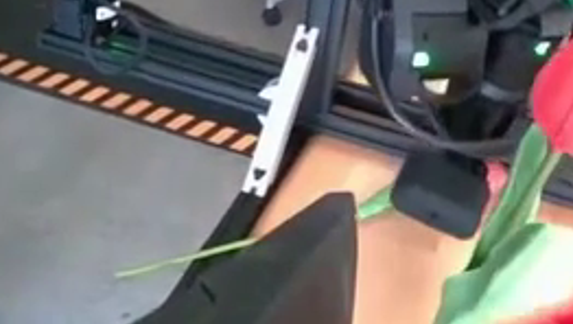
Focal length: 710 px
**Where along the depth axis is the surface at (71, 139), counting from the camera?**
Looks like 2.108 metres.

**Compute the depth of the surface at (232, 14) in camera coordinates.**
Roughly 2.607 metres.

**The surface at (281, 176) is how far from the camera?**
Approximately 0.648 metres.

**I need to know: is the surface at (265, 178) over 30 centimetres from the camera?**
yep

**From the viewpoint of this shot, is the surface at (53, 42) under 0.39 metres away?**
nope

